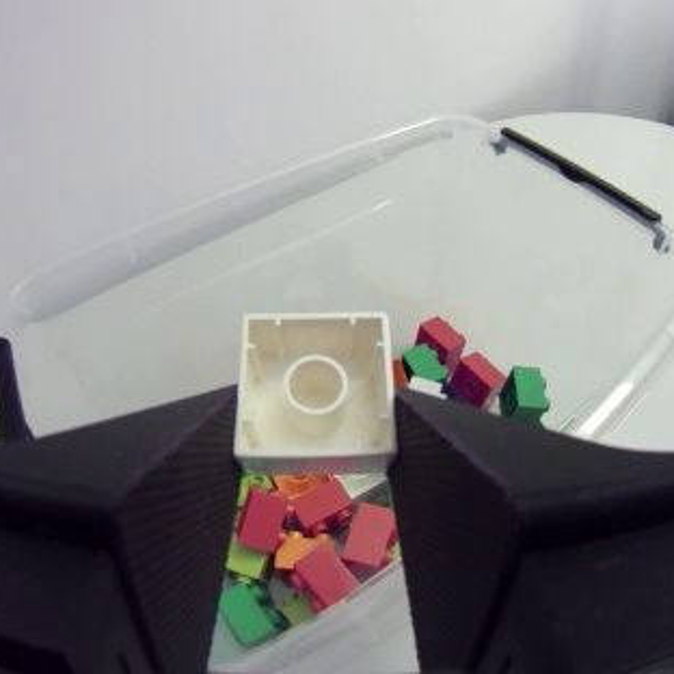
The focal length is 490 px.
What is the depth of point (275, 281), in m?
0.266
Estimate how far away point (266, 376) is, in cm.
9.8
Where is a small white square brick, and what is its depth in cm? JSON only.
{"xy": [316, 372], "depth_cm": 9.5}
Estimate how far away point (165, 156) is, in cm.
43.4
